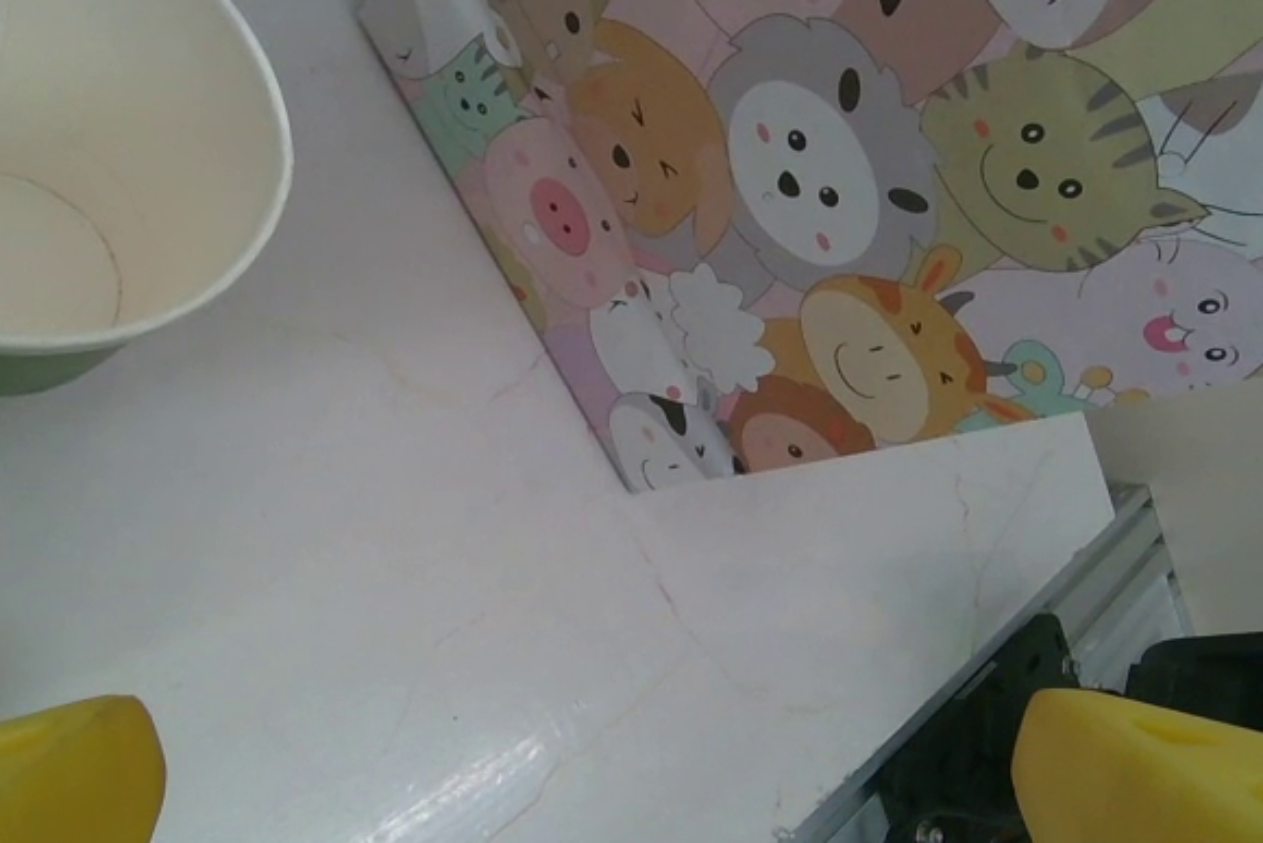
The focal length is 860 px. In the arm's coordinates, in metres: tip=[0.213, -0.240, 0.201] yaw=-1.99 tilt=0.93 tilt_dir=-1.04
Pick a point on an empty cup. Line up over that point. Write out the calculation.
Empty cup: at (27, 138)
Spot straight below the gripper: (176, 689)
Gap right in the image ≈ -0.057 m
Gap up in the image ≈ 0.137 m
Image right, in the arm's axes = (cos(yaw), sin(yaw)) = (cos(-1.99), sin(-1.99)) = (-0.407, -0.913)
Image up, in the arm's axes = (-sin(yaw), cos(yaw)) = (0.913, -0.407)
Move = gap right × image right + gap up × image up = -0.057 × (-0.407, -0.913) + 0.137 × (0.913, -0.407) = (0.148, -0.004) m
Goal = tip + move = (0.213, -0.240) + (0.148, -0.004) = (0.361, -0.244) m
Distance to move = √(0.148² + (-0.004)²) = 0.148 m
Lined up before the move (within 0.02 m)? 0.148 ≥ 0.02, so no
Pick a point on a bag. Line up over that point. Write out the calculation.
Bag: at (854, 160)
Spot straight below the gripper: (176, 689)
Gap right in the image ≈ 0.112 m
Gap up in the image ≈ 0.128 m
Image right, in the arm's axes = (cos(yaw), sin(yaw)) = (cos(-1.99), sin(-1.99)) = (-0.407, -0.913)
Image up, in the arm's axes = (-sin(yaw), cos(yaw)) = (0.913, -0.407)
Move = gap right × image right + gap up × image up = 0.112 × (-0.407, -0.913) + 0.128 × (0.913, -0.407) = (0.071, -0.154) m
Goal = tip + move = (0.213, -0.240) + (0.071, -0.154) = (0.284, -0.394) m
Distance to move = √(0.071² + (-0.154)²) = 0.170 m
Lined up before the move (within 0.02 m)? 0.170 ≥ 0.02, so no
